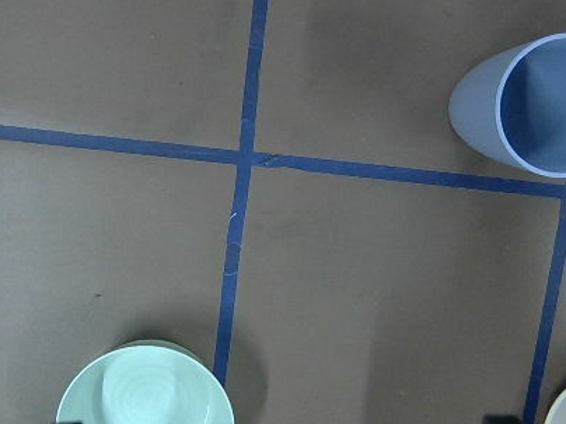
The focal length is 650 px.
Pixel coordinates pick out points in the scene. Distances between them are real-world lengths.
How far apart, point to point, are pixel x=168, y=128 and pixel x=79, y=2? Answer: about 10.4 cm
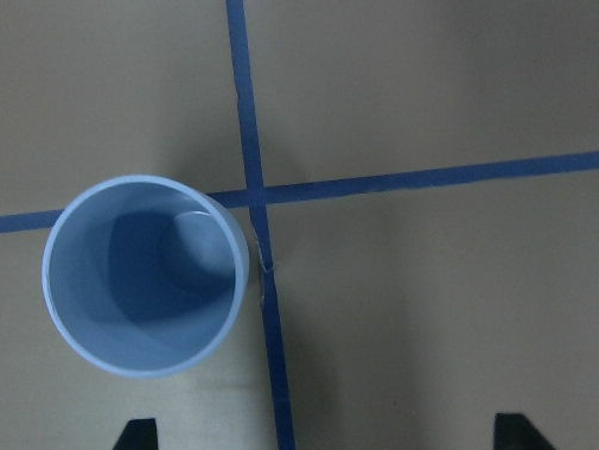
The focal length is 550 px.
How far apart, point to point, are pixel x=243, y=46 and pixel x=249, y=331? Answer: about 16.5 cm
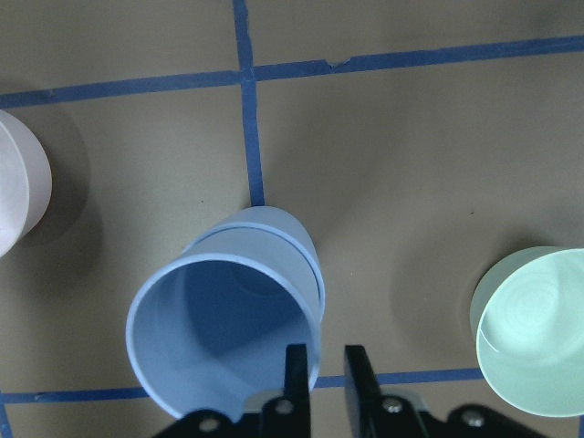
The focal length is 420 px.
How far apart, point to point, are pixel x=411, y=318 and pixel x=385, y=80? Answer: about 17.5 cm
